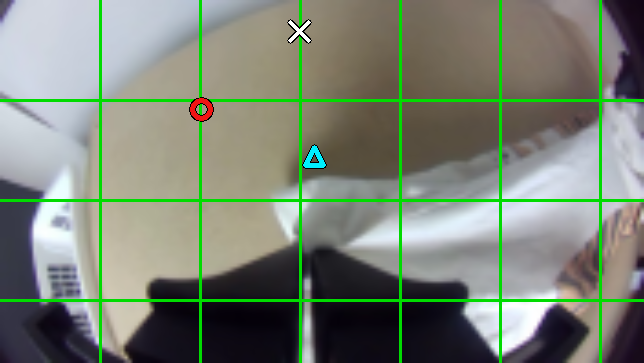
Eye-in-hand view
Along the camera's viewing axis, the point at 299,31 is 180mm out.
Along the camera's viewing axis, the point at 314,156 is 154mm out.
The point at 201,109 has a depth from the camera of 178mm.
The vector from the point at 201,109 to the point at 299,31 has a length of 114mm.
